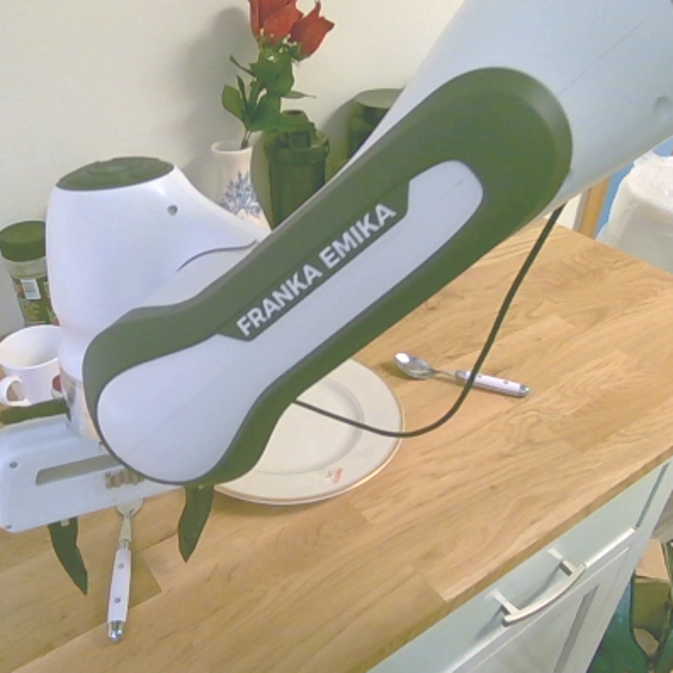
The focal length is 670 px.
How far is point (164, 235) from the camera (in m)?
0.386
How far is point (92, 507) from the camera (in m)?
0.500
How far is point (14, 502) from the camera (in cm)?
46.6
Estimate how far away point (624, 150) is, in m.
0.269
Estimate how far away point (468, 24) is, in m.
0.264
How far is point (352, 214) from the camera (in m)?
0.261
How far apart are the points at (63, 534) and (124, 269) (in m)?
0.236
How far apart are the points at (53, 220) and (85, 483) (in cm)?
19.6
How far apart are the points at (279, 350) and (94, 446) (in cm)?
23.4
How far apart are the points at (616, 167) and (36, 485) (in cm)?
40.4
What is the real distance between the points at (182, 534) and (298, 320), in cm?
35.1
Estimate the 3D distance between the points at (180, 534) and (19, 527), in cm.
14.5
